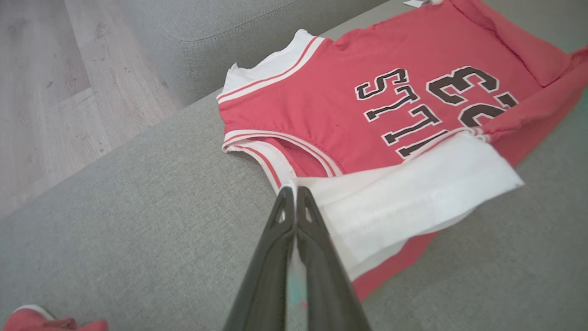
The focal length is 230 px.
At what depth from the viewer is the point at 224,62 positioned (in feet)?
1.384

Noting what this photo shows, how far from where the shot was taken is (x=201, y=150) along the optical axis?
0.228 meters

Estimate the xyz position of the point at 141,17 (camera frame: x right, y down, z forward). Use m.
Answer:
(-0.323, -0.314, 0.471)

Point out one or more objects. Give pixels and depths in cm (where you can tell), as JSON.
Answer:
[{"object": "garment", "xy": [405, 197]}, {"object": "wooden floor", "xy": [54, 91], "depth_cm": 82.2}]

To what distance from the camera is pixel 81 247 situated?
18.6cm

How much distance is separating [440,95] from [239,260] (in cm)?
25.5

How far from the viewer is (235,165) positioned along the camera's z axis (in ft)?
0.707

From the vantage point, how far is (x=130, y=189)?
0.693 ft

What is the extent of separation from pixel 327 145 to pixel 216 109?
0.134 meters

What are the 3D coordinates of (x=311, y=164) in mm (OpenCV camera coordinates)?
(16, -1, 207)

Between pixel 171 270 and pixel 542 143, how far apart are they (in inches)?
14.36

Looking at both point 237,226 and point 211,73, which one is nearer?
point 237,226

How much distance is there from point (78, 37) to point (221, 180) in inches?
52.20

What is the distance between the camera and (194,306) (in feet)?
0.524

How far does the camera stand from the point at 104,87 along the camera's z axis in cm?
82.0

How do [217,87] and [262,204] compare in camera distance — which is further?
[217,87]

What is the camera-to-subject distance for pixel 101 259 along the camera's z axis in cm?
18.0
